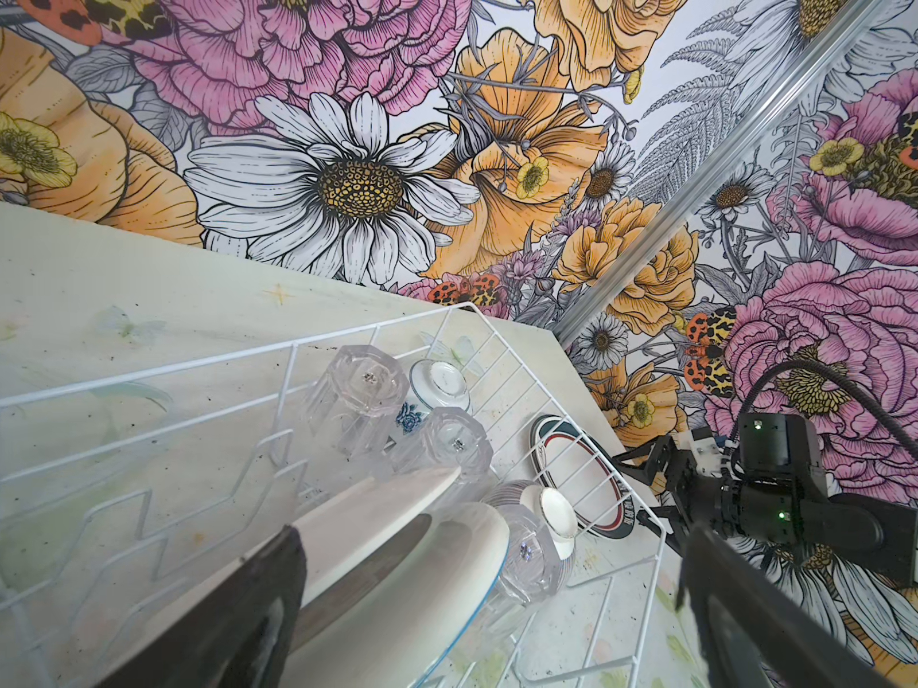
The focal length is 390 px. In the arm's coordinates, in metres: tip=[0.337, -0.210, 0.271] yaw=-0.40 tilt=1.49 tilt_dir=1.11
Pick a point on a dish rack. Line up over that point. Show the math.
Dish rack: pixel (103, 519)
Where the gripper would land: below the picture
Error right in the picture ≈ -0.127 m
Error up in the picture ≈ 0.099 m
Picture right, in the arm's axes = (cos(yaw), sin(yaw)) = (cos(-0.40), sin(-0.40)) = (0.921, -0.389)
Picture up, in the arm's axes = (-sin(yaw), cos(yaw)) = (0.389, 0.921)
Move = error right × picture right + error up × picture up = -0.127 × (0.921, -0.389) + 0.099 × (0.389, 0.921) = (-0.078, 0.141) m
New position = tip + move = (0.337, -0.210) + (-0.078, 0.141) = (0.259, -0.069) m
Length of the move = √((-0.078)² + 0.141²) = 0.161 m
Lined up before the move (within 0.02 m)? 0.161 ≥ 0.02, so no
